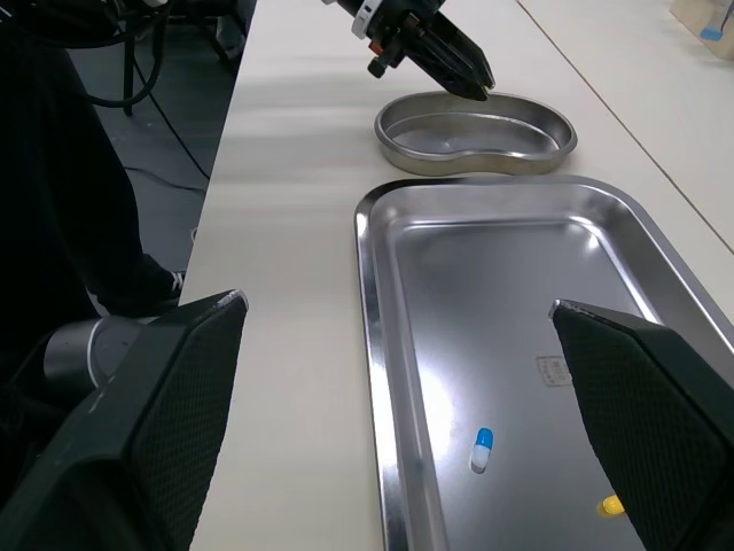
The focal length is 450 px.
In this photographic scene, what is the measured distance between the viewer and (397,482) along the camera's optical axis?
0.652 ft

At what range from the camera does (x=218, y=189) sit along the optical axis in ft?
1.255

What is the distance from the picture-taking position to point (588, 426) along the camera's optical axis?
3.44 inches

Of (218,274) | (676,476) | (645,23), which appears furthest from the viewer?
(645,23)

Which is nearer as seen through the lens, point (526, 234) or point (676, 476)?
point (676, 476)

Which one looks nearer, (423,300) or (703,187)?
(423,300)

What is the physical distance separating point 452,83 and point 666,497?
0.378 meters

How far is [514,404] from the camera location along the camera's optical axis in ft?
0.812

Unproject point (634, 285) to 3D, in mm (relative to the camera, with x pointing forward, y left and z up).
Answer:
(300, -182, -4)

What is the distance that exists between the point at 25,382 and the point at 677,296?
18.71 inches

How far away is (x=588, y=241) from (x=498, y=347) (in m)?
0.128

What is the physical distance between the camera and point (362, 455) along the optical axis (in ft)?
0.762

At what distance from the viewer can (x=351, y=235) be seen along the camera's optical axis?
1.118ft

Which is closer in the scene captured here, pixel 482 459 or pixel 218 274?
pixel 482 459

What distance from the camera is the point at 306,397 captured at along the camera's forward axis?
254 millimetres

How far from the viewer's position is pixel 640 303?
0.957 ft

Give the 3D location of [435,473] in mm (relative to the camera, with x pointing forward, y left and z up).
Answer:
(223, -34, -98)

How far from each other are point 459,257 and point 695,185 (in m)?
0.234

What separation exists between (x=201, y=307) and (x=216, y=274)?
24.4cm

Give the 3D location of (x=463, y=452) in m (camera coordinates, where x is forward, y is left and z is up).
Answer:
(0.230, -0.050, -0.090)

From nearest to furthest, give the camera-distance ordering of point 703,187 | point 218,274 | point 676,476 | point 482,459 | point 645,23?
point 676,476 < point 482,459 < point 218,274 < point 703,187 < point 645,23

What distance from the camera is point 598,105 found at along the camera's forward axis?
47.0 cm

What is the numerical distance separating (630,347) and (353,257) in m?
0.260
